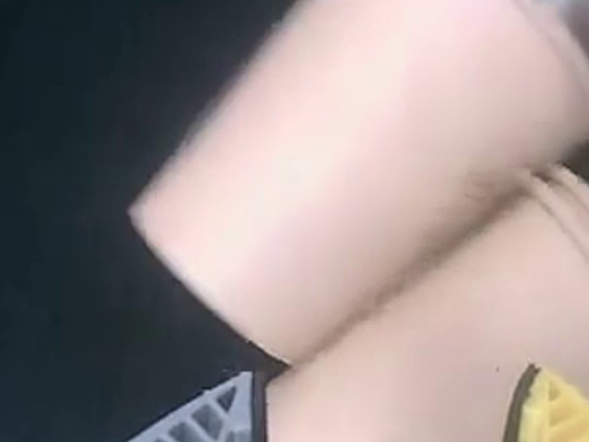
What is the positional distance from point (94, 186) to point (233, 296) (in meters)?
0.071

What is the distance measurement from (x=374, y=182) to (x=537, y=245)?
35mm

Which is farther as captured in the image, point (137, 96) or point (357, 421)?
point (137, 96)

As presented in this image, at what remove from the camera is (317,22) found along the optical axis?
194mm

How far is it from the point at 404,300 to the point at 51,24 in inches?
4.90

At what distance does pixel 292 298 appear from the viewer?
189 mm

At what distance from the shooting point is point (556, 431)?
114 mm

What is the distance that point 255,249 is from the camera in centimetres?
18.7

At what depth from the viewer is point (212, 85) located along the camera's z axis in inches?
9.55

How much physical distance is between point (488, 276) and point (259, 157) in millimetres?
54

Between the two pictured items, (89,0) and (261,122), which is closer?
(261,122)

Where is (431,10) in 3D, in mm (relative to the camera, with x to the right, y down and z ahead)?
(27, -42, 178)

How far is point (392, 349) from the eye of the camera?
0.180m

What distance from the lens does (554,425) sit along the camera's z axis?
0.378 ft

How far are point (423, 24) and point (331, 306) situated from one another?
6.2cm

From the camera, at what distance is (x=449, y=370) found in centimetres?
17.2

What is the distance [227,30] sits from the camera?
0.244 m

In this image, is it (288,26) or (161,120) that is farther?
(161,120)

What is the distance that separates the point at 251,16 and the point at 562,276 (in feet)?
0.391

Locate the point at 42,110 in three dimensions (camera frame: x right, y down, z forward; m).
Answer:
(-0.066, -0.029, 0.242)

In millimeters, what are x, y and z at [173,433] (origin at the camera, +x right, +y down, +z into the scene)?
(-15, 27, 113)
